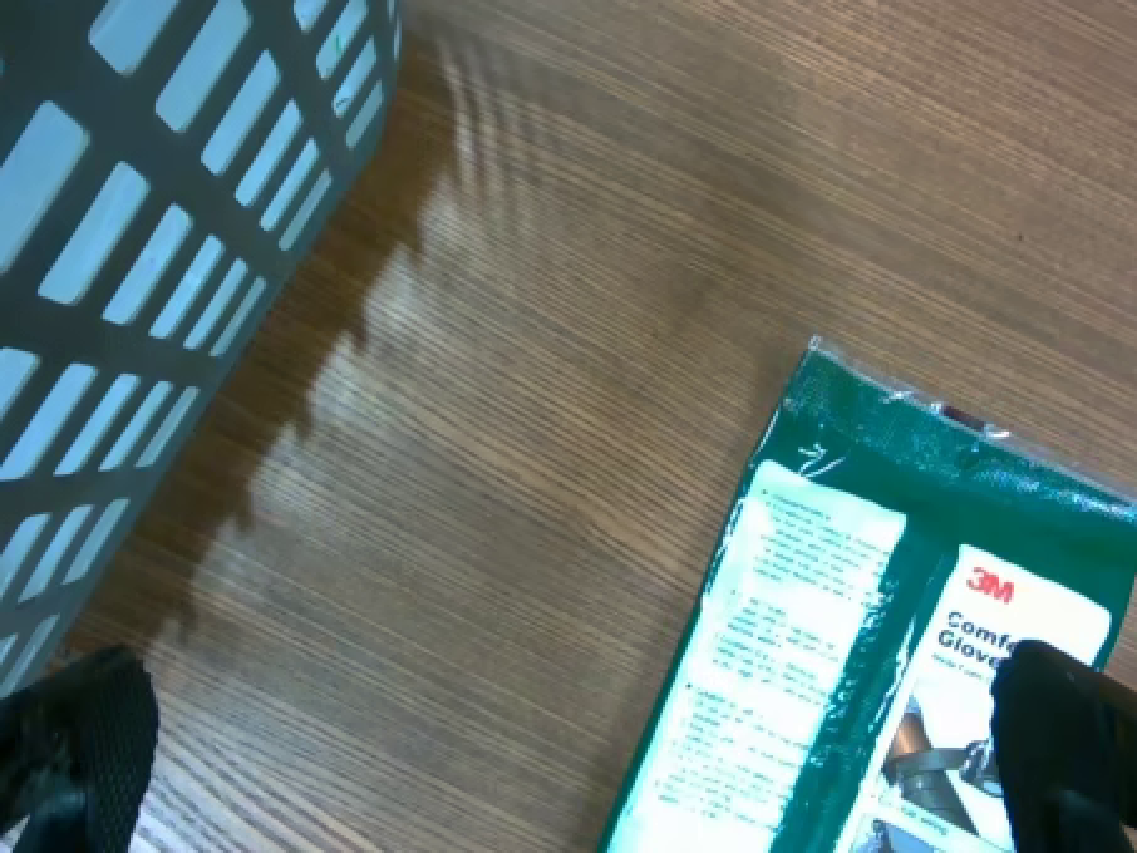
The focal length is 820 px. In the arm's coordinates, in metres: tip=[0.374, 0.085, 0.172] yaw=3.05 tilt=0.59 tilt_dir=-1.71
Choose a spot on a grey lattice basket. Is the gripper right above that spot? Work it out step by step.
Grey lattice basket: pixel (79, 121)
Where the gripper would land: (557, 575)
Gap right in the image ≈ -0.075 m
Gap up in the image ≈ 0.078 m
Image right, in the arm's axes = (cos(yaw), sin(yaw)) = (cos(3.05), sin(3.05)) = (-0.996, 0.091)
Image up, in the arm's axes = (-sin(yaw), cos(yaw)) = (-0.091, -0.996)
Move = gap right * image right + gap up * image up = -0.075 * (-0.996, 0.091) + 0.078 * (-0.091, -0.996) = (0.068, -0.085) m
Target = tip + move = (0.374, 0.085) + (0.068, -0.085) = (0.442, 0.000) m
Distance to move = sqrt(0.068^2 + (-0.085)^2) = 0.109 m
Lined up (within 0.02 m)? 0.109 >= 0.02, so no
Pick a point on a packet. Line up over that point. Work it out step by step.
Packet: pixel (924, 548)
Where the gripper would land: (557, 575)
Gap right in the image ≈ 0.120 m
Gap up in the image ≈ 0.011 m
Image right, in the arm's axes = (cos(yaw), sin(yaw)) = (cos(3.05), sin(3.05)) = (-0.996, 0.091)
Image up, in the arm's axes = (-sin(yaw), cos(yaw)) = (-0.091, -0.996)
Move = gap right * image right + gap up * image up = 0.120 * (-0.996, 0.091) + 0.011 * (-0.091, -0.996) = (-0.121, 0.000) m
Target = tip + move = (0.374, 0.085) + (-0.121, 0.000) = (0.253, 0.085) m
Distance to move = sqrt((-0.121)^2 + 0.000^2) = 0.121 m
Lined up to begin with (within 0.02 m)? 0.121 >= 0.02, so no
